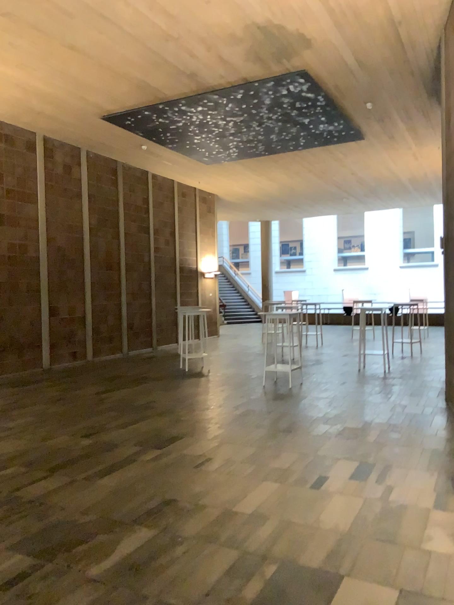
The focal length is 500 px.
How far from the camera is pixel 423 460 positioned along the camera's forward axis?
436 centimetres

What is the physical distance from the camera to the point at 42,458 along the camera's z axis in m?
4.54

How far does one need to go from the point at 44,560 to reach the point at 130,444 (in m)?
2.06

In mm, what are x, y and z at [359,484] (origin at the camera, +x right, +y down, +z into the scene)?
(1022, 1429, 3908)

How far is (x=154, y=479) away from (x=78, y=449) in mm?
1088

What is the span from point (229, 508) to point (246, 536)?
16.8 inches

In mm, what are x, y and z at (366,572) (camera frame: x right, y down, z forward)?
(747, 1464, 2713)

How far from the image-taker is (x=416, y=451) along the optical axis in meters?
4.57

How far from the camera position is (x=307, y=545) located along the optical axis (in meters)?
3.00

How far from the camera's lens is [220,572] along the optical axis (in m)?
2.73

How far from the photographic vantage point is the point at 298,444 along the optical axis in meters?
4.86

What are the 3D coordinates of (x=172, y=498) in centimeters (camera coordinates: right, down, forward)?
(-41, 146, 371)

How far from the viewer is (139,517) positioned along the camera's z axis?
11.2 ft

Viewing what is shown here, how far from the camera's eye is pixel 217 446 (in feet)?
15.9

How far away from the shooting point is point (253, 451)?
471 centimetres
